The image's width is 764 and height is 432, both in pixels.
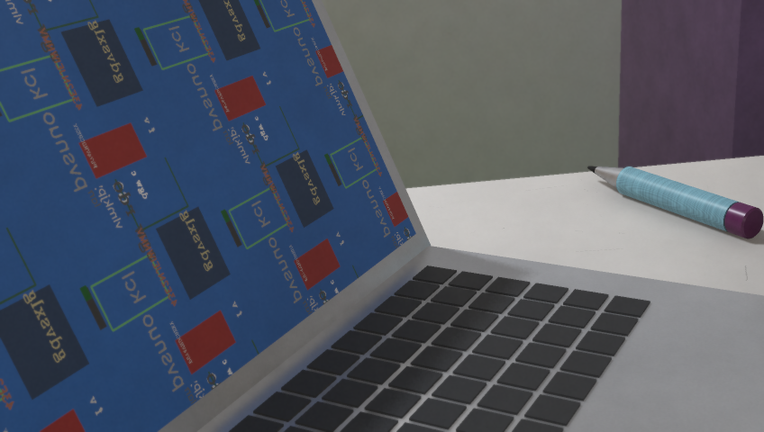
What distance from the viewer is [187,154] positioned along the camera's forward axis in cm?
42.5

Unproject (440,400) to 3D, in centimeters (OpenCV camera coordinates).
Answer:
(2.2, 7.0, 39.8)

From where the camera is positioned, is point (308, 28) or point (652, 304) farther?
point (308, 28)

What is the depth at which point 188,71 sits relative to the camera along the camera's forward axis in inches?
17.27

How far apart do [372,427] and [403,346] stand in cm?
6.3

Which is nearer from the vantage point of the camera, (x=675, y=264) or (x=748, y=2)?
(x=675, y=264)

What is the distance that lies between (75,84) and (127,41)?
0.118 feet

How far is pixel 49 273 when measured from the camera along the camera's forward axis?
0.36 meters

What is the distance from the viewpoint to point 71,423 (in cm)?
34.8

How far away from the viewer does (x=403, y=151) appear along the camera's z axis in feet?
10.26

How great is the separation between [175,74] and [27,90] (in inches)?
2.93

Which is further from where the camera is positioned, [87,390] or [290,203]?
[290,203]

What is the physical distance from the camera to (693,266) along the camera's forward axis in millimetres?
532

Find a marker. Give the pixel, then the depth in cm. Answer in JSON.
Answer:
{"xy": [685, 200], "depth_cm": 58.6}

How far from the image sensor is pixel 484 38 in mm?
2908

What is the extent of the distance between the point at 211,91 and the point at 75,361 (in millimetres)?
140

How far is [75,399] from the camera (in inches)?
13.84

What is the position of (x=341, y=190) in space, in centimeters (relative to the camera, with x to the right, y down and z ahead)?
(-1.9, -1.2, 50.0)
